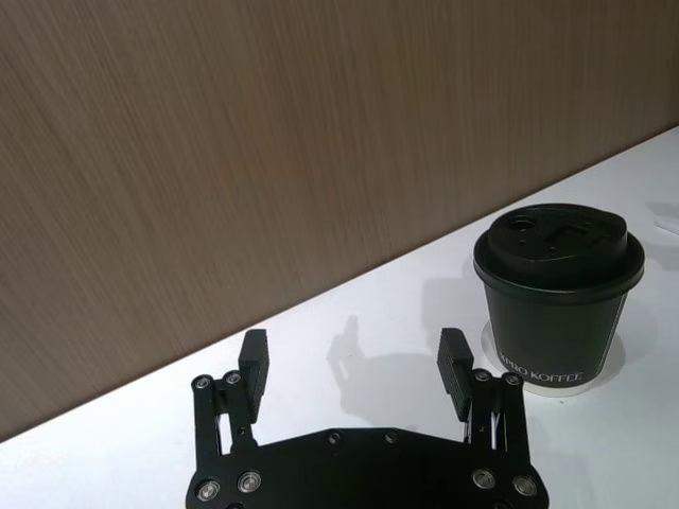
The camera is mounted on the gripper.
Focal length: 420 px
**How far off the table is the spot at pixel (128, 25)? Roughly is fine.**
approximately 27 cm

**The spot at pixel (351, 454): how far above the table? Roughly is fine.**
approximately 17 cm

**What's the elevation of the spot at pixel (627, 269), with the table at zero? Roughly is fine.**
approximately 10 cm

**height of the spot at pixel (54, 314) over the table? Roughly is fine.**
approximately 9 cm

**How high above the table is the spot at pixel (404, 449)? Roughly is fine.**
approximately 16 cm

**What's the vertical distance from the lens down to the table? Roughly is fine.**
approximately 25 cm

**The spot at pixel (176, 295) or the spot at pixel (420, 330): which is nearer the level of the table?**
the spot at pixel (420, 330)

